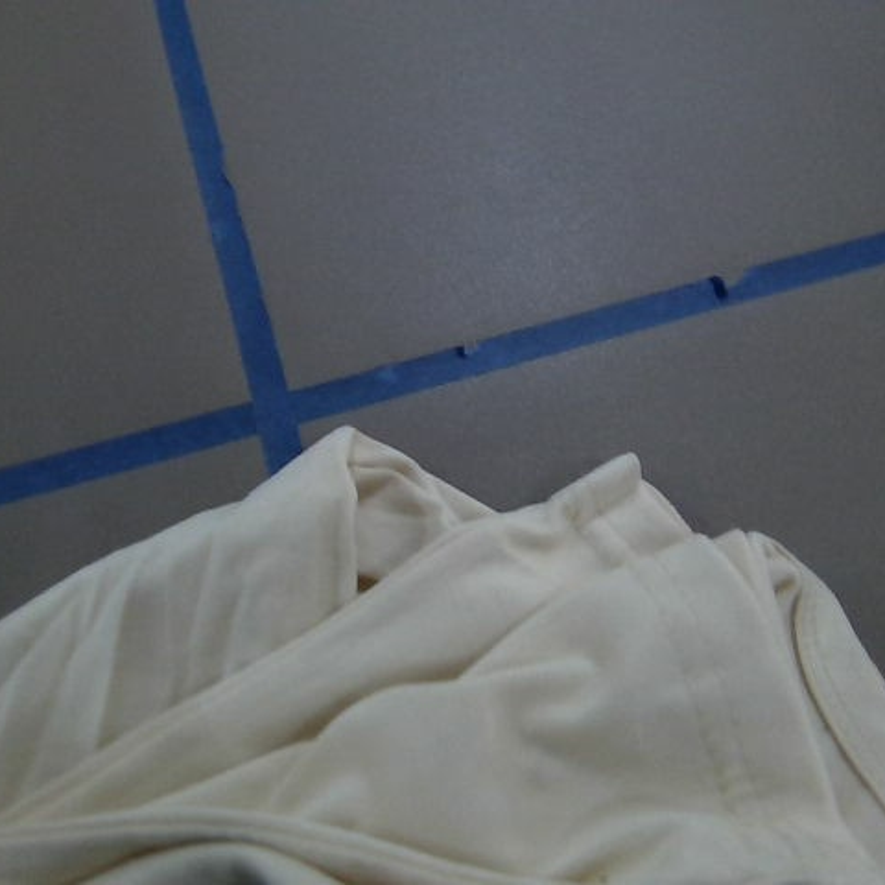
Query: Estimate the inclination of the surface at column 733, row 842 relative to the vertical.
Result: 70°.
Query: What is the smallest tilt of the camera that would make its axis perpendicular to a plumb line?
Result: 66°.
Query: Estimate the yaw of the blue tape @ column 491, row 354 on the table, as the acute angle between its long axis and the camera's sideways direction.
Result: 17°.
